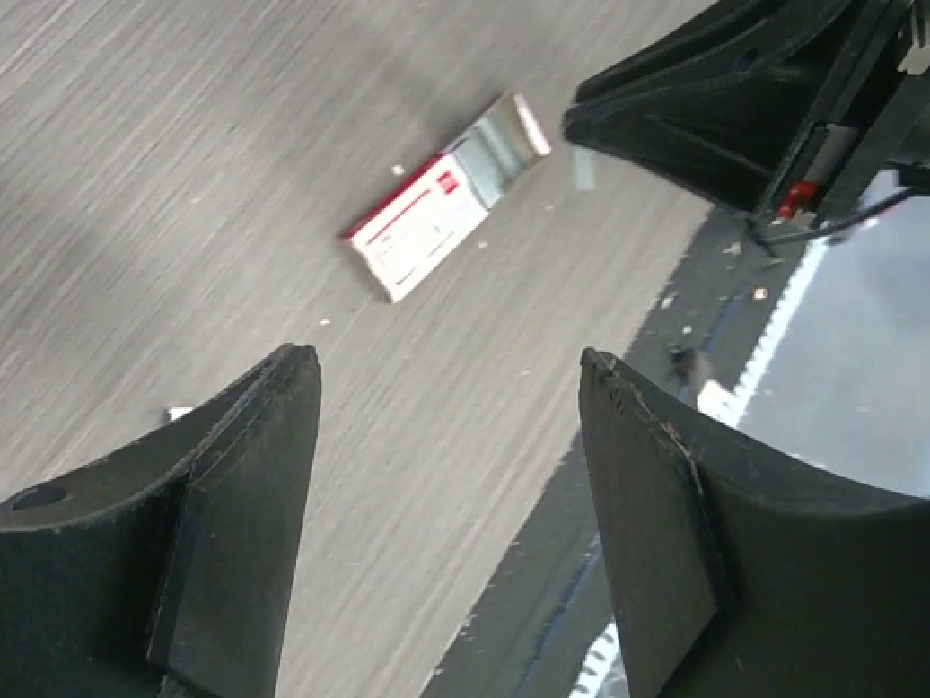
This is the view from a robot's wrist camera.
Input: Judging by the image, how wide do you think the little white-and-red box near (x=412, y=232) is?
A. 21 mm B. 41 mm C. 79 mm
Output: B.
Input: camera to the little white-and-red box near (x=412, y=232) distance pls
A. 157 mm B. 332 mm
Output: B.
